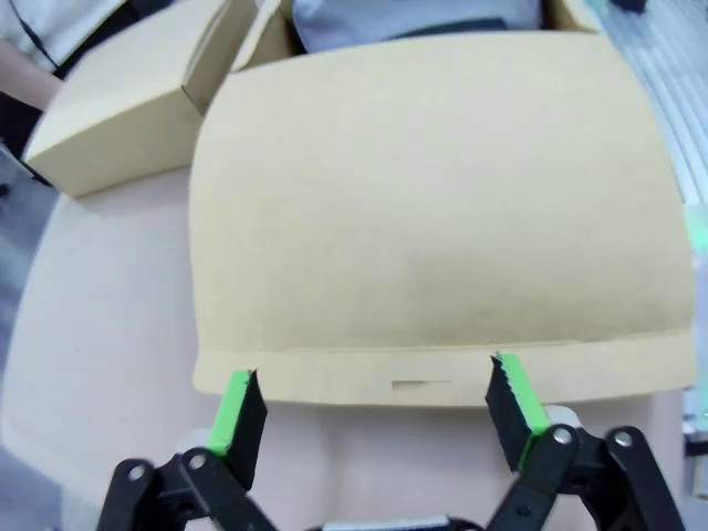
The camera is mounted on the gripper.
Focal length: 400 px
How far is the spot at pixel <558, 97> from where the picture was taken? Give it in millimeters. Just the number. 177
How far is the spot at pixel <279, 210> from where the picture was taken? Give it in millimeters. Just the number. 199
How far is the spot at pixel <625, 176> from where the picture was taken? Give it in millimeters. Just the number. 155
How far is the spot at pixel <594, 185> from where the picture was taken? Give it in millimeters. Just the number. 159
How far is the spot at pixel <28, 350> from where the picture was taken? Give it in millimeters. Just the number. 294
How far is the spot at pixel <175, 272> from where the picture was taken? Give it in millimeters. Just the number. 300
